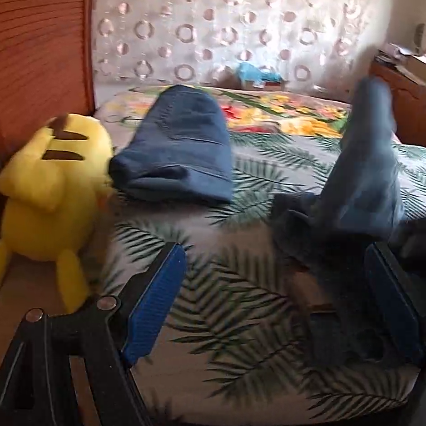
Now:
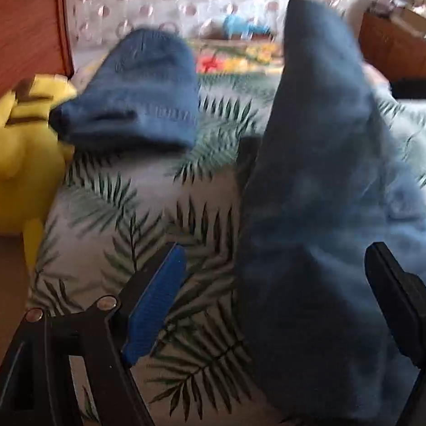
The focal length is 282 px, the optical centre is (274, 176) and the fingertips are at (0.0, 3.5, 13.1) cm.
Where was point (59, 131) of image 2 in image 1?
[117, 180]
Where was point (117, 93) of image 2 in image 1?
[166, 151]
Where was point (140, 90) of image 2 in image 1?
[185, 150]
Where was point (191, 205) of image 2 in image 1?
[235, 250]
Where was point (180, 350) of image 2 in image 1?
[231, 357]
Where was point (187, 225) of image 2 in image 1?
[233, 266]
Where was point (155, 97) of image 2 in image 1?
[199, 157]
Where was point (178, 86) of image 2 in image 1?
[216, 147]
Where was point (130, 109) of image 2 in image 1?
[181, 168]
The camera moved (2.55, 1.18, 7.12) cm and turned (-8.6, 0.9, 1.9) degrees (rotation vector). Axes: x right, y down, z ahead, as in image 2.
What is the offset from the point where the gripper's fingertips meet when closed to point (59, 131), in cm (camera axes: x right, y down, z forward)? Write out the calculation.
In image 1: (117, 180)
Lens distortion: too large to triangulate
Depth by eye ≈ 22.4 cm
Right of the camera ≈ -21.9 cm
Down from the camera ≈ -4.7 cm
Offset = (right, down, depth) - fingertips = (-21.9, -4.7, 22.4) - (0.0, 3.5, 13.1) = (-21.9, -8.2, 9.3) cm
Between the fingers? no
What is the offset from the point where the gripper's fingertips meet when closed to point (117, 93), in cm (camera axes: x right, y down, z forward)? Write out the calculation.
In image 1: (166, 151)
Lens distortion: too large to triangulate
Depth by eye ≈ 26.0 cm
Right of the camera ≈ -16.8 cm
Down from the camera ≈ -8.9 cm
Offset = (right, down, depth) - fingertips = (-16.8, -8.9, 26.0) - (0.0, 3.5, 13.1) = (-16.8, -12.4, 12.9) cm
Between the fingers? no
